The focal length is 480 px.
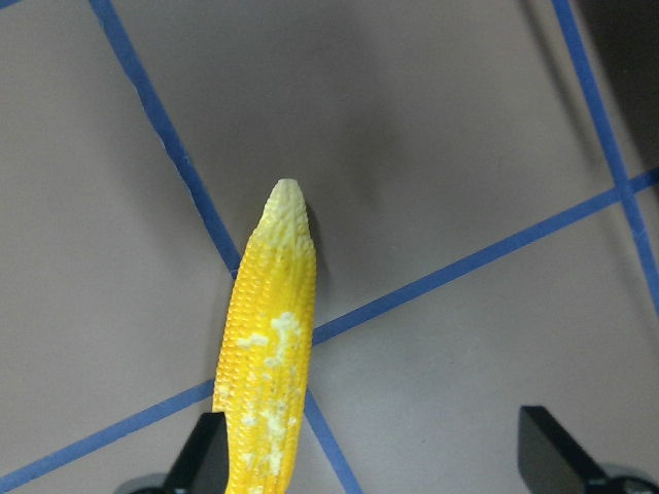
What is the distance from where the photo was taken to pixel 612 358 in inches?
12.82

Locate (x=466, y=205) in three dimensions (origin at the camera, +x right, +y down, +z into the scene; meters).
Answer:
(0.083, -0.027, 0.295)

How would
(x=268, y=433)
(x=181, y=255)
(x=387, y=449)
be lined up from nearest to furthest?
(x=268, y=433) < (x=181, y=255) < (x=387, y=449)

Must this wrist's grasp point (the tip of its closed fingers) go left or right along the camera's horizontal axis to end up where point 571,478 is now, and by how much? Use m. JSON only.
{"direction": "right", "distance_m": 0.044}

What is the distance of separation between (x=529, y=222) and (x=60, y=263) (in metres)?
0.28

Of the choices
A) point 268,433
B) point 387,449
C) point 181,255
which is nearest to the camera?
point 268,433

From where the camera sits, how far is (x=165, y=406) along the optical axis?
0.29 meters

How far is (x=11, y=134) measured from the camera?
0.838 feet

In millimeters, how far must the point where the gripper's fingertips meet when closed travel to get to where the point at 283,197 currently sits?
133

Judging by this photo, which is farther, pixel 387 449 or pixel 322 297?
pixel 387 449

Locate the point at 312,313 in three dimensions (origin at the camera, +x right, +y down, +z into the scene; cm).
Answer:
(-1.1, 3.6, 26.6)

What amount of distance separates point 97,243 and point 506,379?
269 mm

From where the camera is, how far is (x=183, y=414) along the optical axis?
29.4cm

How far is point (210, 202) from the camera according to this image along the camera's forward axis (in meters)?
0.28

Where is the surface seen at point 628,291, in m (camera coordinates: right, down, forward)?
(0.198, 0.029, 0.319)

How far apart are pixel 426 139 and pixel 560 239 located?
0.11 m

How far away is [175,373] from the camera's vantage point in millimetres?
289

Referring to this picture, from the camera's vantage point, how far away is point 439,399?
1.031 ft

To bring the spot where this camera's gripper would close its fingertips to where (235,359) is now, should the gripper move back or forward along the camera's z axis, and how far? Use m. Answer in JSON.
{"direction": "forward", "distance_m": 0.095}

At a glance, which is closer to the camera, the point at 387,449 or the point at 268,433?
the point at 268,433

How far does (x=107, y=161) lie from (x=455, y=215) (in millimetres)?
205

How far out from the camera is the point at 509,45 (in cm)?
28.2

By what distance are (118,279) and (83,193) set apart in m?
0.05

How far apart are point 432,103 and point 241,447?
8.72 inches

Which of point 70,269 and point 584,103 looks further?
point 584,103

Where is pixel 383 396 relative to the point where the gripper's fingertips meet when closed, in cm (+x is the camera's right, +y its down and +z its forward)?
(2.1, 3.8, 14.9)

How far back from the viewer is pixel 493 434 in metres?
0.32
